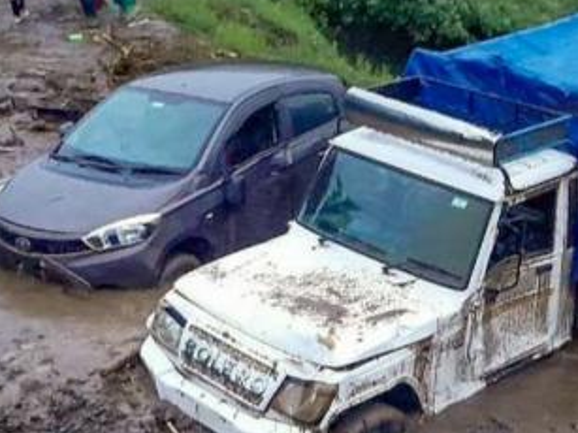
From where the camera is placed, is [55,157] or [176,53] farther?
[176,53]

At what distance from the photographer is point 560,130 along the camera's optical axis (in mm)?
9278

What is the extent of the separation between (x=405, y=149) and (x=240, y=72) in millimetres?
2730

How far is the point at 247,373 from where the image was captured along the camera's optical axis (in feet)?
25.2

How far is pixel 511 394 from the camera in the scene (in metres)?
9.25

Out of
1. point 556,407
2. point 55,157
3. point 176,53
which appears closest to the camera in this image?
point 556,407

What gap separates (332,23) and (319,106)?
11643 mm

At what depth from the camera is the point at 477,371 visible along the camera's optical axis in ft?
28.3

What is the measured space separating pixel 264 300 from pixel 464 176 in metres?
1.64

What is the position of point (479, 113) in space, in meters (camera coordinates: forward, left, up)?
(10.36, -1.47, 0.79)

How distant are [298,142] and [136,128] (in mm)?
1336

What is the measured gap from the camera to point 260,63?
39.2ft

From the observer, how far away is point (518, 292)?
896 cm

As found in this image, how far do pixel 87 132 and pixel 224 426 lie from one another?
4121 millimetres

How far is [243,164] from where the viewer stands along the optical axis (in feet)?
35.4

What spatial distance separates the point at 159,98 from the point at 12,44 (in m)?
8.81

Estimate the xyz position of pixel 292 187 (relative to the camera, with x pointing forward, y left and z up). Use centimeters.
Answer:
(1108, -3, 24)

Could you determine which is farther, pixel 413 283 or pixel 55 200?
pixel 55 200

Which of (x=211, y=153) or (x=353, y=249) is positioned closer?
(x=353, y=249)

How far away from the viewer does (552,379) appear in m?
9.60

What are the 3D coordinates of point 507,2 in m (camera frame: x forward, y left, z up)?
(23.93, -3.91, 3.83)

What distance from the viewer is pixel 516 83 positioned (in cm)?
1027

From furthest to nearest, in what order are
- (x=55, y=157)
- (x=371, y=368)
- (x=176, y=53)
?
(x=176, y=53) > (x=55, y=157) > (x=371, y=368)
